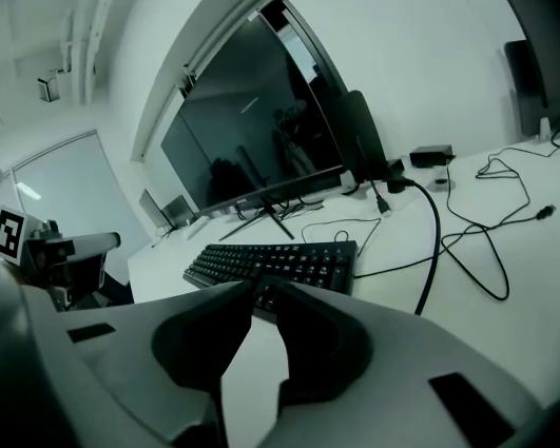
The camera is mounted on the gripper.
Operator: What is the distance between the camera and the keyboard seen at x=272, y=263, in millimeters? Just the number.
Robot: 272
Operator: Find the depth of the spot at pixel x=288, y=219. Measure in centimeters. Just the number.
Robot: 47.6
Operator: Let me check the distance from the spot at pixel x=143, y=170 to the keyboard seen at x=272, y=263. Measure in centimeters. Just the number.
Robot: 224.3
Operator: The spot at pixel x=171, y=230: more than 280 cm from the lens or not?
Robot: No.
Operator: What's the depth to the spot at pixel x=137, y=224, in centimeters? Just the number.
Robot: 148.6
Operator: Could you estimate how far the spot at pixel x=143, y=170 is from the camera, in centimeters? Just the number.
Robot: 153.2
